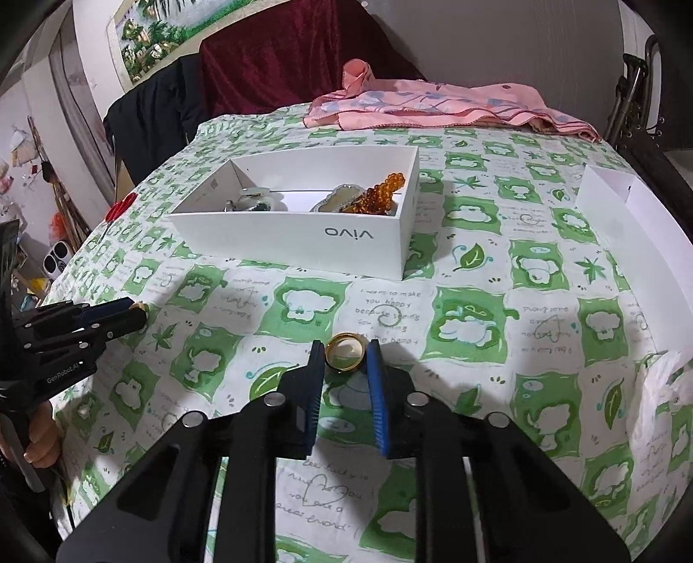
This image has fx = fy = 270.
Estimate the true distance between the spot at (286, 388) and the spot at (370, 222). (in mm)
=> 86 mm
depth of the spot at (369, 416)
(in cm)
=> 11 cm
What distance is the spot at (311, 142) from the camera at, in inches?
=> 13 in
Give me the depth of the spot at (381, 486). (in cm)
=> 9 cm
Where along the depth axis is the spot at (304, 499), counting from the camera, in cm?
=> 9 cm
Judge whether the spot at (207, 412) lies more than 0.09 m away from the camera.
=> Yes
